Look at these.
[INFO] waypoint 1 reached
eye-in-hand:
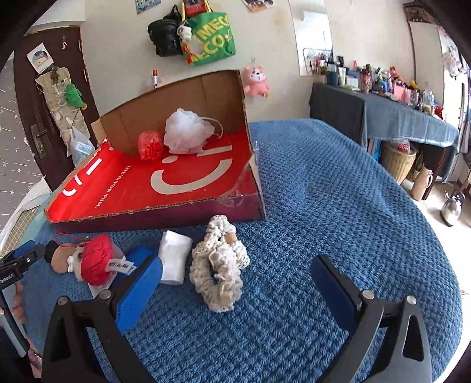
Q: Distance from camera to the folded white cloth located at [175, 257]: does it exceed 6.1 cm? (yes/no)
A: yes
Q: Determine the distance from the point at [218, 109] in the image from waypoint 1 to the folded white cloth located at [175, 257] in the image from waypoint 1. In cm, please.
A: 30.4 cm
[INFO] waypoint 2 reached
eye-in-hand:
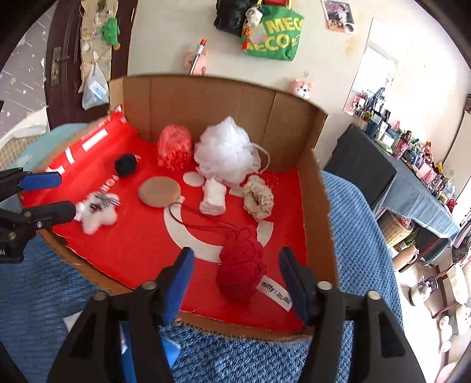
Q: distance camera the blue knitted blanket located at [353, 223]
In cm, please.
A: 26.2 cm
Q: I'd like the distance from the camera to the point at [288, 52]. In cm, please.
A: 74.6 cm
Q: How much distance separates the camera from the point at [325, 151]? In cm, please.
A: 123.6 cm
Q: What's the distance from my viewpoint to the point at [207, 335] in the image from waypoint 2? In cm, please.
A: 12.5 cm
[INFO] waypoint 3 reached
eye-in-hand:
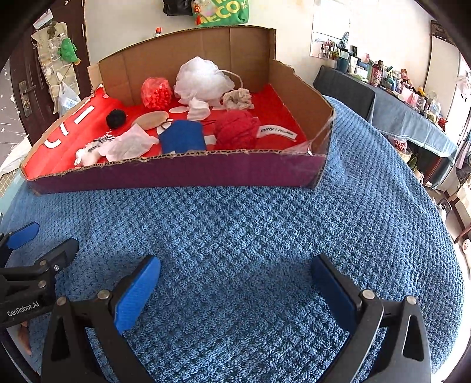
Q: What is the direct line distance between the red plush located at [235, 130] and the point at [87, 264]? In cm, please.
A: 16.5 cm
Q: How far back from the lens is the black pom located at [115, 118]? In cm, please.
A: 21.7 cm
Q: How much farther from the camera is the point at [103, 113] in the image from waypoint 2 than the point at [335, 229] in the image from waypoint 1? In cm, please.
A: 85.5 cm
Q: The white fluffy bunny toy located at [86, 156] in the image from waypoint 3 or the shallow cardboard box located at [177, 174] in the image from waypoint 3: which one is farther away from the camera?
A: the white fluffy bunny toy
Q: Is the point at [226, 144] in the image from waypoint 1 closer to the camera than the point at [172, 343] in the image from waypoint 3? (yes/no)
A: no
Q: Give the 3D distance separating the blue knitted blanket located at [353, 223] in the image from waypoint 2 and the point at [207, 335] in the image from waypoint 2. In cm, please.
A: 27.6 cm
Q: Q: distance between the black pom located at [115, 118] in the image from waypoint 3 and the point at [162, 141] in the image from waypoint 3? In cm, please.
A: 13.8 cm
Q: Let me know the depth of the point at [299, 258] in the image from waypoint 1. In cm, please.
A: 13.8 cm
